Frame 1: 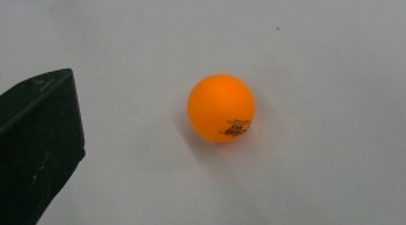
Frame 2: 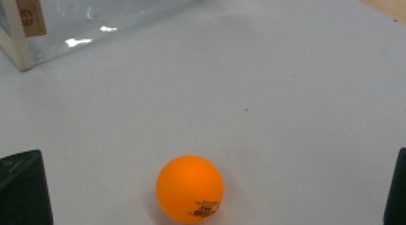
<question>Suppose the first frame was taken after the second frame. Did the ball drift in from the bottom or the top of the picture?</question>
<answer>the bottom</answer>
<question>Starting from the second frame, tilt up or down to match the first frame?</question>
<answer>down</answer>
